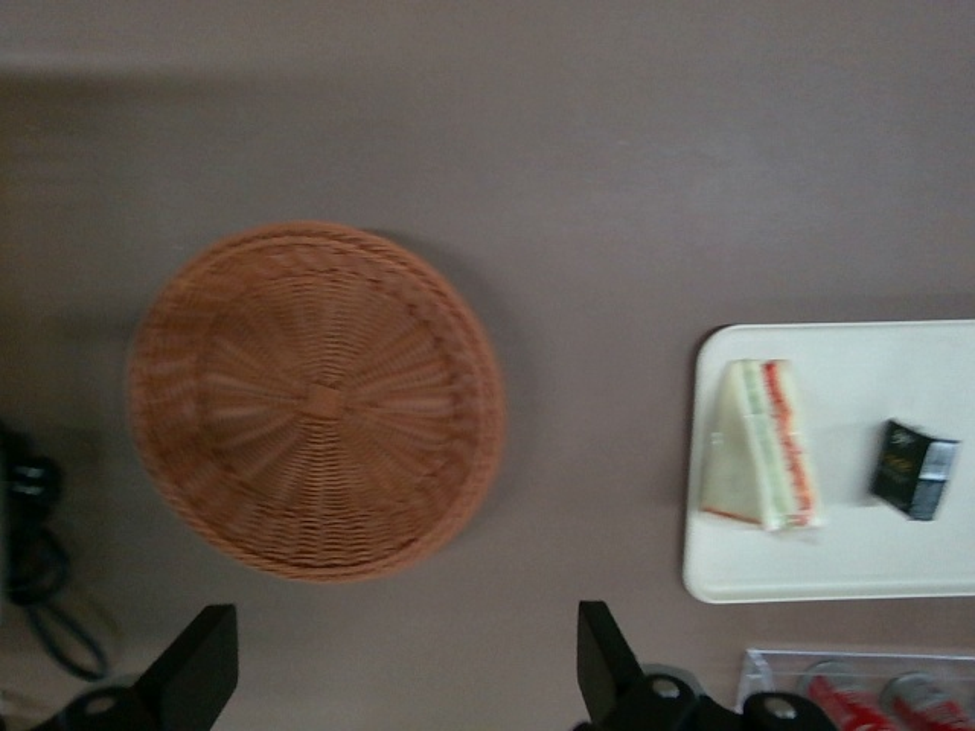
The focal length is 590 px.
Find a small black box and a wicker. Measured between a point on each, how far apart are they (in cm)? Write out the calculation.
Small black box: pixel (916, 460), depth ~ 48.0 cm
Wicker: pixel (316, 399), depth ~ 50.4 cm
Gap across the image ~ 50.0 cm
Depth gap = 50.4 - 48.0 = 2.4 cm
Straight-line distance = sqrt(gap across the image**2 + depth gap**2) = sqrt(50.0**2 + 2.4**2) = 50.1 cm
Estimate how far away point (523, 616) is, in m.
0.562
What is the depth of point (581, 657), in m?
0.139
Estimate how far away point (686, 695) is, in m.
0.099
